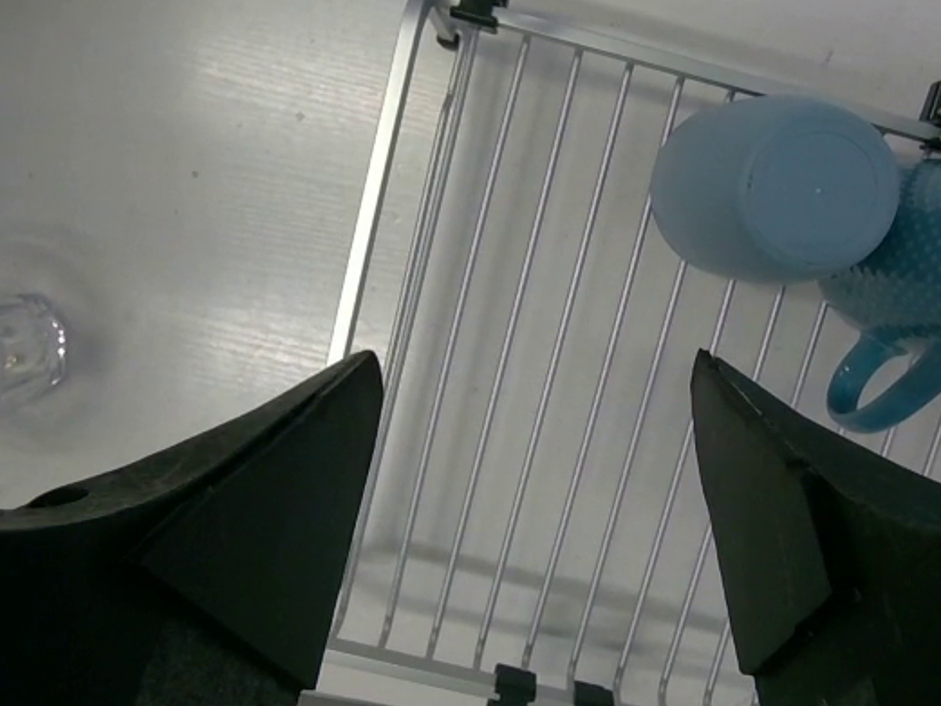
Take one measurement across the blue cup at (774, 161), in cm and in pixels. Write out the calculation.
Real size ~ 6.2 cm
Edges: (774, 96), (774, 282)
Size in the image = 282 - 96 = 186 px
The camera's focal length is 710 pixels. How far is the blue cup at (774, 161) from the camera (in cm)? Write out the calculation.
Distance = focal length * real size / size in the image = 710 * 6.2 / 186 = 23.7 cm
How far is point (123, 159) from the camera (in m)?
0.37
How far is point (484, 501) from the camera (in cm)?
39.0
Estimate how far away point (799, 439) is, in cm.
9.7
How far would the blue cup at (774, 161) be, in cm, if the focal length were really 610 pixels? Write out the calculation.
Distance = focal length * real size / size in the image = 610 * 6.2 / 186 = 20.3 cm
